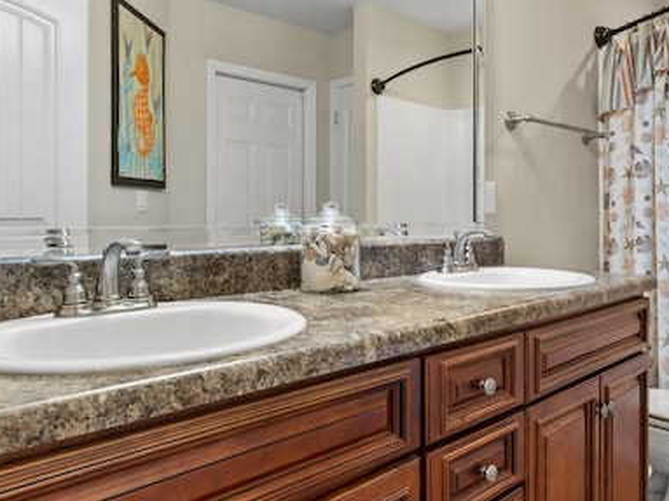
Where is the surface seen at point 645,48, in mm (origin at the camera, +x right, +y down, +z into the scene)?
(1282, -835, 2098)

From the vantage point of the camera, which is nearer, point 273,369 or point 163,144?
point 273,369

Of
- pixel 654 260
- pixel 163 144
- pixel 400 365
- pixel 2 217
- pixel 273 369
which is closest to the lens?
pixel 273 369

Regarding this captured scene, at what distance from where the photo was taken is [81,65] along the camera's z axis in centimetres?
107

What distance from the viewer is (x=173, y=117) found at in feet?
3.94

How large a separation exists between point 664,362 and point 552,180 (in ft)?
2.91

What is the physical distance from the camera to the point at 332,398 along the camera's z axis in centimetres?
74

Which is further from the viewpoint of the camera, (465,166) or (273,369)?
(465,166)

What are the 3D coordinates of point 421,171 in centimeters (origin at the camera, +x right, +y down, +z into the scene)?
(28, -25, 170)

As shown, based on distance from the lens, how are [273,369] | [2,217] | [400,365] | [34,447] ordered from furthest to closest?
[2,217] → [400,365] → [273,369] → [34,447]

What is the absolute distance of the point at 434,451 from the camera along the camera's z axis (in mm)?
890

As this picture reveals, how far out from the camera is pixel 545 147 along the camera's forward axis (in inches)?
81.4

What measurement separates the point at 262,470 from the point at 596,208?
84.6 inches

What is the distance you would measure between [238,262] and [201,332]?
0.81 feet

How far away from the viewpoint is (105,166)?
3.64 feet

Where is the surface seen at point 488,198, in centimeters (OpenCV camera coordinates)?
(53, -18, 184)

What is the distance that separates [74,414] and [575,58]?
7.44 feet

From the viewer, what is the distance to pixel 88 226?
109cm

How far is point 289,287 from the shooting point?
4.27ft

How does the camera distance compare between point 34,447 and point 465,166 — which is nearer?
point 34,447

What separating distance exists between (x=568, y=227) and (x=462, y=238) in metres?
0.87

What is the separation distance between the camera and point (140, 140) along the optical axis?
3.79 feet

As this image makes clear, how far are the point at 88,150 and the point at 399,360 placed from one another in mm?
705
